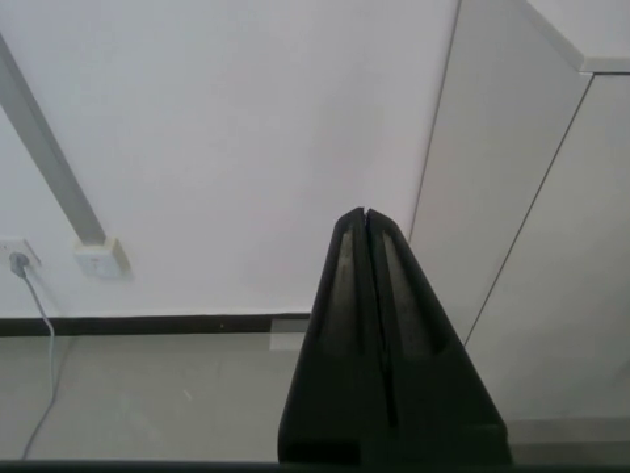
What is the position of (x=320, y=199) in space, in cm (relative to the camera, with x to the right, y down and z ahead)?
(0.9, -5.6, 64.6)

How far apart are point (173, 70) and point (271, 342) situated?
0.55 m

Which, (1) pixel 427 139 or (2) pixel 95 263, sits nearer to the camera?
(1) pixel 427 139

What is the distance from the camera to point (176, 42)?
1.607 ft

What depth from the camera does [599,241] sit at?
0.35 m

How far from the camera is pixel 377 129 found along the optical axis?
22.23 inches

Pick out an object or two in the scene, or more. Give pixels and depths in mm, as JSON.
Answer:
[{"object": "cabinet", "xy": [595, 237], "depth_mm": 342}]

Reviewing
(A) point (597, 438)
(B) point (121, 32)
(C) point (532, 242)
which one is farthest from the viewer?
(A) point (597, 438)

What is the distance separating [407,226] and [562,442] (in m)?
0.51

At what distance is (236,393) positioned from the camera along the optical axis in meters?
0.81

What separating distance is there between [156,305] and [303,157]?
1.452 feet

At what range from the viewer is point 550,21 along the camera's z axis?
0.27 m

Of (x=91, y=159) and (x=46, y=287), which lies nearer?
(x=91, y=159)

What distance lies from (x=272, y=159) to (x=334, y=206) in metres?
0.12

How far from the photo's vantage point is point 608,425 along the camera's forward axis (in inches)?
30.10

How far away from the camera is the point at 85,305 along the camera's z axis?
0.82m

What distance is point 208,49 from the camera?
19.48 inches

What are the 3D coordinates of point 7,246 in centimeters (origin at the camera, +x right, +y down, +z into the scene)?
(-50.2, 1.6, 70.7)
